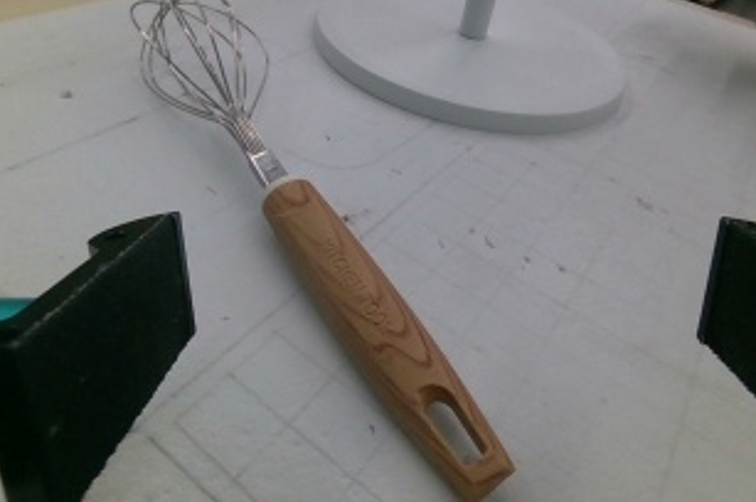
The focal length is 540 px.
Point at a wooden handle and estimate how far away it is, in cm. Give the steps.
Location: (390, 345)
Endpoints: (355, 360), (414, 316)
Span in the image = √((414 − 355)² + (360 − 316)²) = 74 px
Real span ≈ 2.2 cm
Distance from the camera = focal length × real span / span in the image = 540 × 2.2 / 74 = 16.1 cm
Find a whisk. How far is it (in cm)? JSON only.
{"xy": [205, 52], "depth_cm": 31.0}
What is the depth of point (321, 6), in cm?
36.1
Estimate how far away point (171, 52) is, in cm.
30.6
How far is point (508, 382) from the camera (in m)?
0.172
